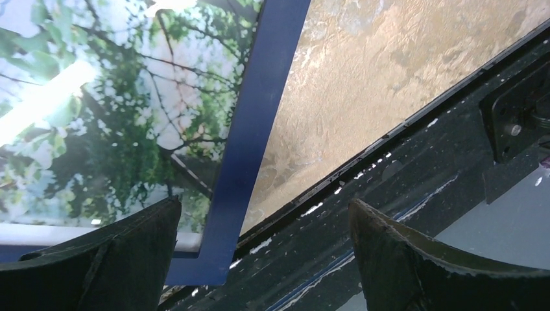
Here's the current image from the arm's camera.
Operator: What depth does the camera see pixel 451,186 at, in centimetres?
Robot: Pixel 451,186 sits about 23.9 centimetres away.
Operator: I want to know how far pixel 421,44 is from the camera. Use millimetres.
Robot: 178 millimetres or so.
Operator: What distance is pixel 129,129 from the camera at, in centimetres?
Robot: 13.9 centimetres or so.
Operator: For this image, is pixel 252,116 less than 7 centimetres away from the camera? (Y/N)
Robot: N
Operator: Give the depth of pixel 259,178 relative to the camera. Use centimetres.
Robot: Around 17.5 centimetres.
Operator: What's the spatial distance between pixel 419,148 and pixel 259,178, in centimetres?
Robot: That's roughly 12.9 centimetres.
